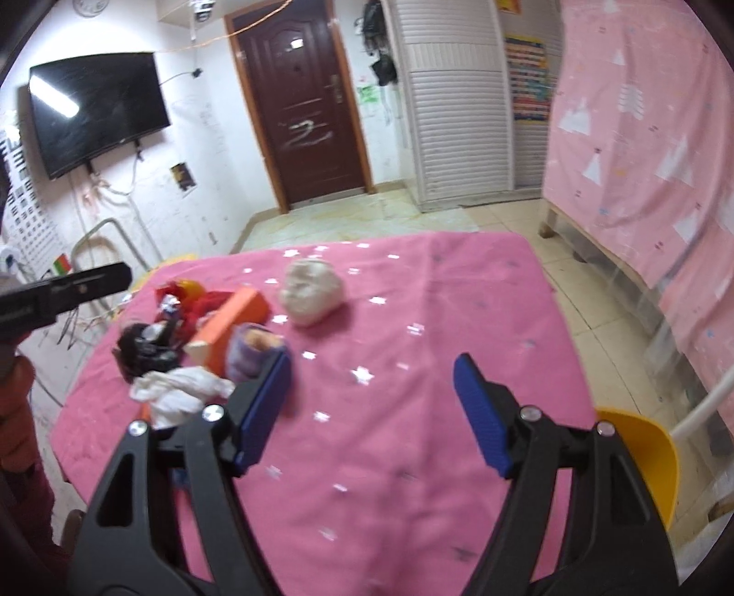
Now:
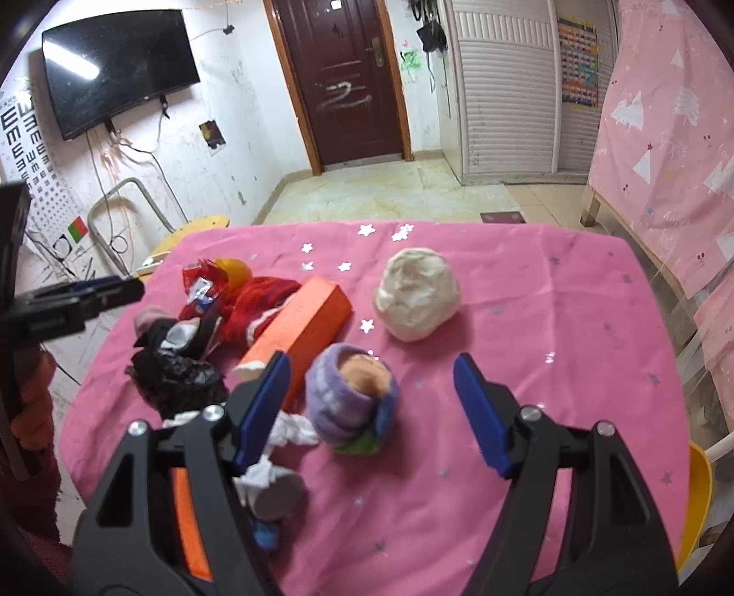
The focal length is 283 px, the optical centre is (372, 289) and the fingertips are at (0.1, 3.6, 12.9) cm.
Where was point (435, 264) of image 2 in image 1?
[319, 268]
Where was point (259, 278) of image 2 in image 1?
[210, 292]
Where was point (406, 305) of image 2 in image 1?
[296, 297]
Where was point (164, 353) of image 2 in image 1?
[140, 341]
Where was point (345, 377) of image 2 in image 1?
[245, 339]
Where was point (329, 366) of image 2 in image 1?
[237, 334]
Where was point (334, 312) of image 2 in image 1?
[256, 310]
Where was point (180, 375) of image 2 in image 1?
[150, 354]
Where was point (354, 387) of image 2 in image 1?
[249, 343]
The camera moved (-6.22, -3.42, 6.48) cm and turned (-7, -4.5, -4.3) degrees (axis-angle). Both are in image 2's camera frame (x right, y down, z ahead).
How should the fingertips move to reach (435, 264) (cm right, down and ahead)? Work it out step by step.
In image 1: (319, 268)
Lens distortion: small
Without the rotation = (319, 268) rotated by (7, 4.5, 4.3) degrees = (344, 230)
Parallax in x = 344 − 435 = -91 px
Pixels from centre = 344 − 372 = -28 px
Depth = (focal length × move right − pixels from centre × move ahead) ÷ parallax = (283 × (-6.22) − (-28) × 6.48) ÷ (-91) = (-1760.26 − (-181.44)) ÷ (-91) = -1578.82 ÷ (-91) = 17.3 cm
Right of the camera = (x − centre x) × depth ÷ focal length = (435 − 372) × 17.3 ÷ 283 = 3.9 cm
Down from the camera = (y − centre y) × depth ÷ focal length = (264 − 289) × 17.3 ÷ 283 = -1.5 cm
Offset = (right, down, depth) − fingertips = (3.9, -1.5, 17.3) − (0.1, 3.6, 12.9) = (3.8, -5.1, 4.4) cm
Between the fingers? no
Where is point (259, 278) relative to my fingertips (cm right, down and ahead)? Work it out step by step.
In image 1: (210, 292)
Lens distortion: significant, but it mostly cancels in the depth
Without the rotation = (210, 292) rotated by (7, 4.5, 4.3) degrees = (239, 247)
Parallax in y = 247 − 278 = -31 px
Pixels from centre = 247 − 289 = -42 px
Depth = (focal length × move down − pixels from centre × move ahead) ÷ parallax = (283 × (-3.42) − (-42) × 6.48) ÷ (-31) = (-967.86 − (-272.16)) ÷ (-31) = -695.7 ÷ (-31) = 22.4 cm
Right of the camera ≈ -9.4 cm
Down from the camera ≈ -0.9 cm
Offset = (right, down, depth) − fingertips = (-9.4, -0.9, 22.4) − (0.1, 3.6, 12.9) = (-9.5, -4.5, 9.5) cm
Between the fingers? no
